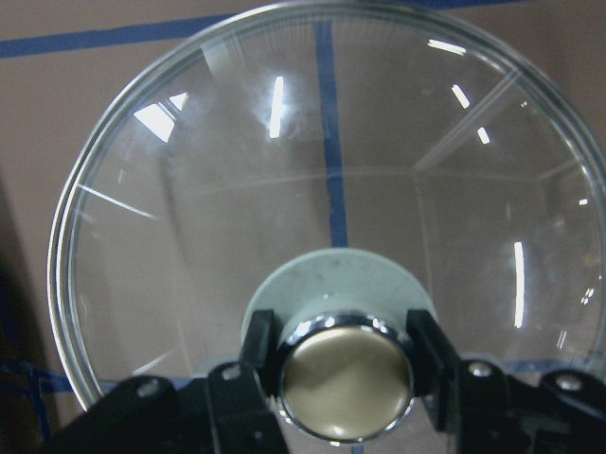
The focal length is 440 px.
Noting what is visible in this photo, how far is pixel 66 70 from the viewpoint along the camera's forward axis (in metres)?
0.266

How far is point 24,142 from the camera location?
10.97 inches

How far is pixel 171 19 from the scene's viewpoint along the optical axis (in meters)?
0.256

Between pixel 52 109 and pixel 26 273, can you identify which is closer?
pixel 52 109

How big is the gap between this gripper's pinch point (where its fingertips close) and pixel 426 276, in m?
0.137

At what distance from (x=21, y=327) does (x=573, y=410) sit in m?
0.343

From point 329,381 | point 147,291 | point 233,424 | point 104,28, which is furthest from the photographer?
point 147,291

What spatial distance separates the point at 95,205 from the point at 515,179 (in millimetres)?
257

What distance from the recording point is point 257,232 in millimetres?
282

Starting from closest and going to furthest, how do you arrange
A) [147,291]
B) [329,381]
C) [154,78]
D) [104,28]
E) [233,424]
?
1. [233,424]
2. [329,381]
3. [154,78]
4. [104,28]
5. [147,291]

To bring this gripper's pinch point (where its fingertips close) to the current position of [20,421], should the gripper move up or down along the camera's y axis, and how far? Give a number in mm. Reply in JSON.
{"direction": "down", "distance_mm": 109}

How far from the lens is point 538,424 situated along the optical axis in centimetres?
9.4

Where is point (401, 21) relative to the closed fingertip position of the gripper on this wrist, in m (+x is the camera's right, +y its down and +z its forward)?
(0.024, -0.118, 0.014)

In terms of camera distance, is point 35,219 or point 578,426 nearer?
point 578,426

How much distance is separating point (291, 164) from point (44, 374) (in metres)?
0.240

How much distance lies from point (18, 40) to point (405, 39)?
227 millimetres

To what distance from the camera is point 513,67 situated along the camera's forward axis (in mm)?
173

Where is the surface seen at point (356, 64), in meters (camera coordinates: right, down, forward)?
(0.026, -0.090, 0.249)

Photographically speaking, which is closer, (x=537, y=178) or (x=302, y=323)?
(x=302, y=323)

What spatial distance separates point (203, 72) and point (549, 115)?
171 mm

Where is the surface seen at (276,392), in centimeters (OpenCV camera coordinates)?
(-0.8, 3.8, 10.2)

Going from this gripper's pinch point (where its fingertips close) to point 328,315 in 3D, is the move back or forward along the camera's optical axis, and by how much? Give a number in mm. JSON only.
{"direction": "back", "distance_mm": 30}

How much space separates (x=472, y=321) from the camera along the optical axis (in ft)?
0.934

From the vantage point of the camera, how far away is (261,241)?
0.283 meters

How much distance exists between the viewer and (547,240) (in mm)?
266

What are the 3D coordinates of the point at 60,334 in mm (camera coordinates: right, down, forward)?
(-107, 47, 189)

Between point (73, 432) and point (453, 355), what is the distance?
3.55 inches
